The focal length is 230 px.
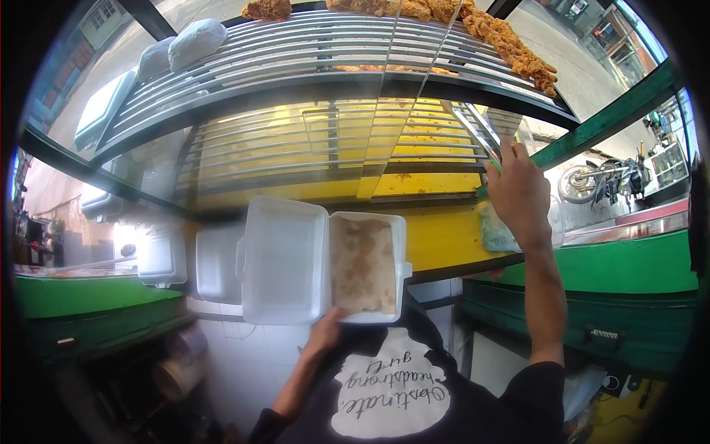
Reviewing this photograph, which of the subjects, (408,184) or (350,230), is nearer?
(350,230)

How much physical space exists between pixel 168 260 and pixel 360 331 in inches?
17.14

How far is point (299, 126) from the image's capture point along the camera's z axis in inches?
16.02

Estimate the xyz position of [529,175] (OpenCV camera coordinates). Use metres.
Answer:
(0.209, -0.053, 0.219)

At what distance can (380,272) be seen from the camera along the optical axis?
39.3cm

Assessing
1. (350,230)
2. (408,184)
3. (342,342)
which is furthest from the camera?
(408,184)

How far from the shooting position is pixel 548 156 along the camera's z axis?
0.799 ft

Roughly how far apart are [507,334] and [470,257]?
0.67 m

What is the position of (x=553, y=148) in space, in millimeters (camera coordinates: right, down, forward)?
(282, -101, 228)

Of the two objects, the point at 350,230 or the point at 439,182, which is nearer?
the point at 350,230

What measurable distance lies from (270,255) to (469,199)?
446 millimetres

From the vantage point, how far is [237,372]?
1.14 metres

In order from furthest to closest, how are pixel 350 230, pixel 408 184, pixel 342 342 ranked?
pixel 408 184 → pixel 350 230 → pixel 342 342

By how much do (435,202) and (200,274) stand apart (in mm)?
531

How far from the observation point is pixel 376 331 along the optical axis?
0.35 m

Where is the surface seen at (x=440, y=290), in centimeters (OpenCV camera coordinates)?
(49.1, 43.8, 127.7)

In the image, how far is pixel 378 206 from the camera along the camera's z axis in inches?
18.17

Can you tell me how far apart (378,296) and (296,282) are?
0.14 meters

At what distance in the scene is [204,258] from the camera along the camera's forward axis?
383 mm

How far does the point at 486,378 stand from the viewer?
844 mm

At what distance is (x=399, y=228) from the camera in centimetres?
38.1

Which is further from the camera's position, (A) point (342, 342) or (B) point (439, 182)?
(B) point (439, 182)

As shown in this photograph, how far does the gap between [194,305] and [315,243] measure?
1246 millimetres
